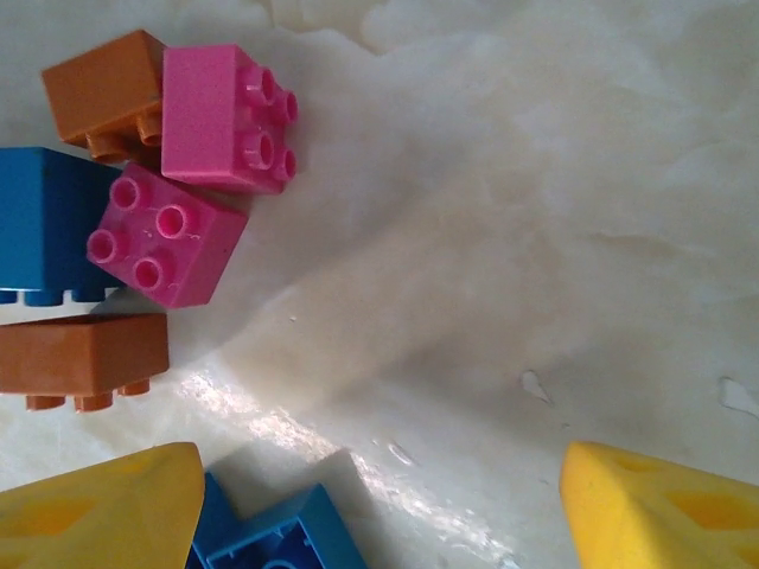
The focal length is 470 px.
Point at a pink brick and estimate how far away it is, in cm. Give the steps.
Pixel: (228, 113)
Edges: (162, 117), (294, 120)
Size in pixels = √((294 - 162)² + (120 - 117)²) = 132 px
Real size ≈ 3.4 cm
Depth = focal length · real size / size in pixels = 470 · 3.4 / 132 = 12.1 cm
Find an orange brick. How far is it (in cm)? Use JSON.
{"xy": [103, 91], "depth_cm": 11.7}
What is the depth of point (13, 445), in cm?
16.5
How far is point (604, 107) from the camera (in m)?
0.125
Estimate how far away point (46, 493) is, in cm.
7.0
